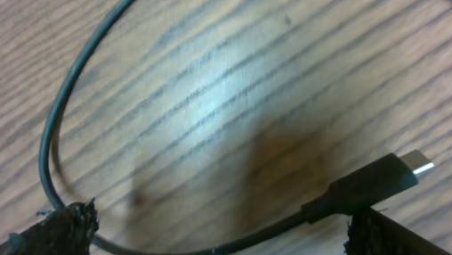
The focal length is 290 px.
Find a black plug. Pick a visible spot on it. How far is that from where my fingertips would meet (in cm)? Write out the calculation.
Where the fingertips would meet: at (224, 219), depth ≈ 9.5 cm
Black plug: at (384, 177), depth ≈ 8.6 cm
Forward = object depth - fingertip depth = 8.6 - 9.5 = -0.9 cm
Right of the fingertips ≈ 4.8 cm
Down from the fingertips ≈ -1.5 cm
Straight-line distance = sqrt(forward^2 + right^2 + down^2) = sqrt((-0.9)^2 + 4.8^2 + (-1.5)^2) = 5.1 cm
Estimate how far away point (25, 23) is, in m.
0.140
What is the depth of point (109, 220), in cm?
13.0
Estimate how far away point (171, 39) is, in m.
0.131
